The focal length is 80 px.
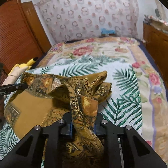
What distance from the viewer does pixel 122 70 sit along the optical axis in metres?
0.184

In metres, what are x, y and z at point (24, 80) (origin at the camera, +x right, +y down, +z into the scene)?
(-0.193, -0.011, 0.205)

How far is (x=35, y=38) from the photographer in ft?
3.224

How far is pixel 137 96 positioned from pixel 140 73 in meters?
0.481

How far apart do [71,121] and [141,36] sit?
211.7 cm

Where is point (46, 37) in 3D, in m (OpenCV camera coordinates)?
(-1.013, -1.264, 1.726)

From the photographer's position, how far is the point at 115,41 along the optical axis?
0.909 meters

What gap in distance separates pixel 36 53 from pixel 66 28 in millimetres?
1071

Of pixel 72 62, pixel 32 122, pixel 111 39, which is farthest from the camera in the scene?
pixel 111 39

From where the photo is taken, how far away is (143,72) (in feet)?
1.587

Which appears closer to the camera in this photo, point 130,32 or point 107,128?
point 107,128

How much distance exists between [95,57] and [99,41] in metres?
0.517

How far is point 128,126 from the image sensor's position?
64 millimetres

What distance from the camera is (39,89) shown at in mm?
176

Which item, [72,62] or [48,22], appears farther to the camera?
[48,22]

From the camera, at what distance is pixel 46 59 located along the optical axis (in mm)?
989

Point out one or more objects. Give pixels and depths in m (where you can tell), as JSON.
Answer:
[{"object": "wooden slatted door", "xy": [7, 38]}, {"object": "floral blanket", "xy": [97, 49], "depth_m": 0.870}, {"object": "yellow plush toy", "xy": [24, 64], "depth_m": 0.709}]

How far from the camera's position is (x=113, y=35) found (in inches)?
51.90
